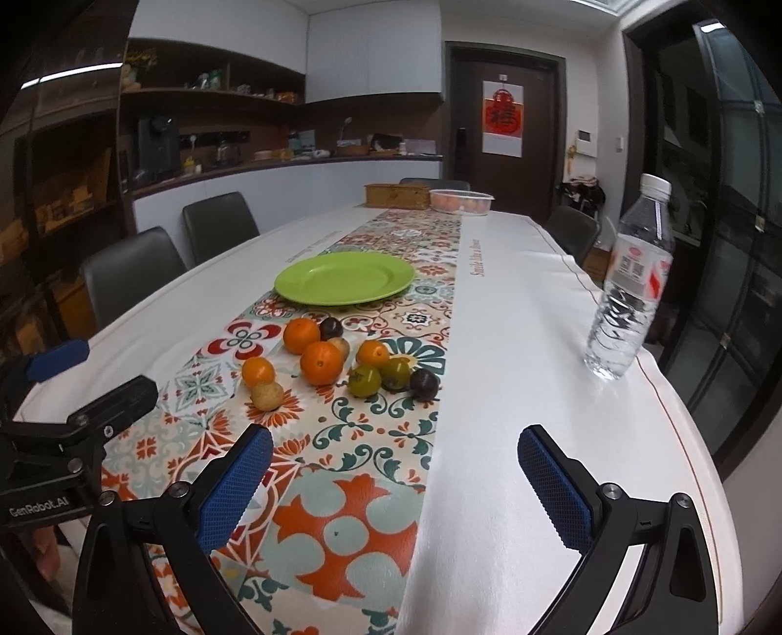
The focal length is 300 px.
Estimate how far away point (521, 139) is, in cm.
195.1
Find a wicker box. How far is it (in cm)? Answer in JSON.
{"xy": [381, 195], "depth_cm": 114.3}
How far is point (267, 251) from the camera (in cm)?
66.5
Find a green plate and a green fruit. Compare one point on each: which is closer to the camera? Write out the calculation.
Green plate: pixel (340, 279), depth ≈ 48.5 cm
Green fruit: pixel (365, 380), depth ≈ 25.2 cm
Comparison: 25.2 < 48.5
Answer: green fruit
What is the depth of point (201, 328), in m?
0.364
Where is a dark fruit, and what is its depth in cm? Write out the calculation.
Pixel: (424, 387)
Opposite edges: (424, 369), (424, 401)
Apparent span = 401 − 369 = 32 px
Real span ≈ 2.8 cm
Depth = focal length × real span / apparent span = 300 × 2.8 / 32 = 26.2 cm
